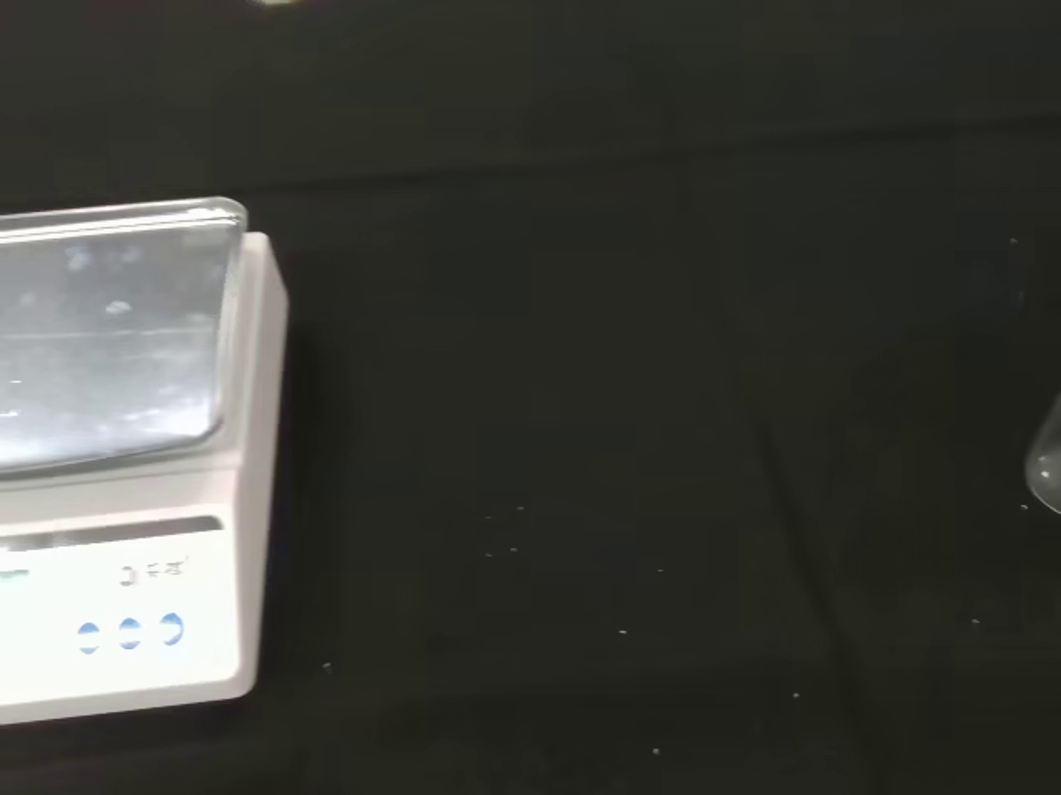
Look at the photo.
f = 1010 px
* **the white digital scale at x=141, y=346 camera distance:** 45.1 cm
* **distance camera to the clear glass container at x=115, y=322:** 46.1 cm
